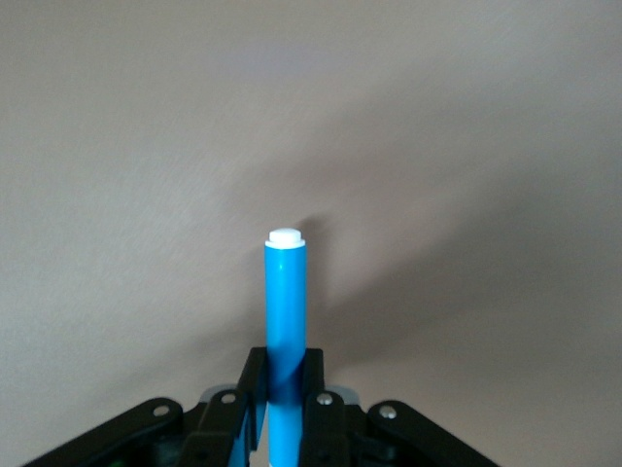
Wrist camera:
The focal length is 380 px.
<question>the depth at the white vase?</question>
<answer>No white vase visible.</answer>
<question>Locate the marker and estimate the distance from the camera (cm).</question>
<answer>[288, 303], 13.9 centimeters</answer>
